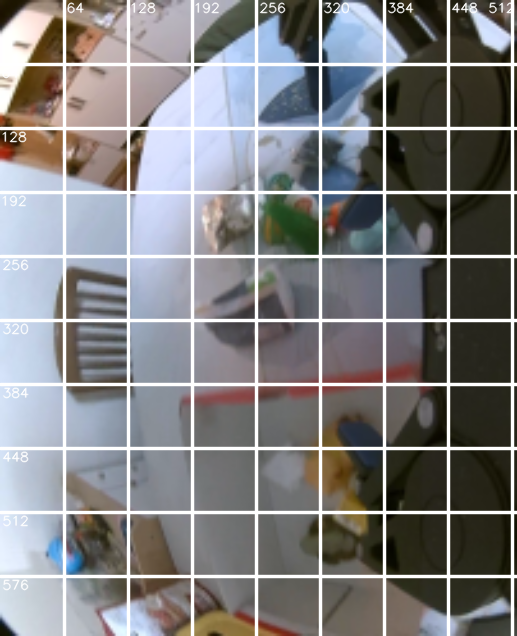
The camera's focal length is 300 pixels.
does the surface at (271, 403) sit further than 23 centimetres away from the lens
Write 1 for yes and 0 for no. 1
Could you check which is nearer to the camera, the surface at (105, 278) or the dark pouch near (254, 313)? That's the dark pouch near (254, 313).
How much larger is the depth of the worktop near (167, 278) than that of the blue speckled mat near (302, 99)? The gap is 12.1 centimetres.
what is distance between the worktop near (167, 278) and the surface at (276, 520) Best guess: 39.2 centimetres.
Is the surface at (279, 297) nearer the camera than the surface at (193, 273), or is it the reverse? Going with the surface at (279, 297).
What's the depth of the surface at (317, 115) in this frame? Its depth is about 32.1 centimetres.
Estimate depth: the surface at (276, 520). Its depth is about 30.8 centimetres.
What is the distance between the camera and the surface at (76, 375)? The camera is 76.2 centimetres from the surface at (76, 375).
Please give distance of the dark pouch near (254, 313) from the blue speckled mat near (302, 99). Estimated: 31.9 centimetres.
